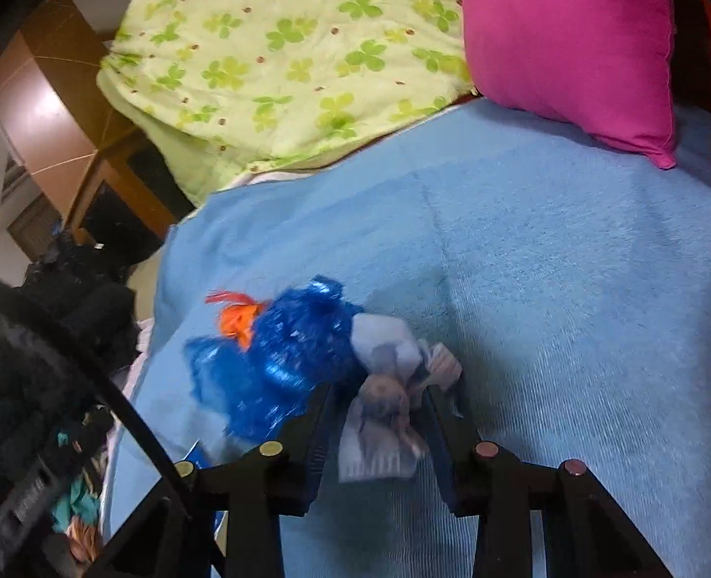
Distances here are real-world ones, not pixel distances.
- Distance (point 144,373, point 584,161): 64 cm
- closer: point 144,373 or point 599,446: point 599,446
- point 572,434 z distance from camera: 9 cm
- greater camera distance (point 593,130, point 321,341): point 593,130
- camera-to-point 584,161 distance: 18 cm
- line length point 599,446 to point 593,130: 26 cm
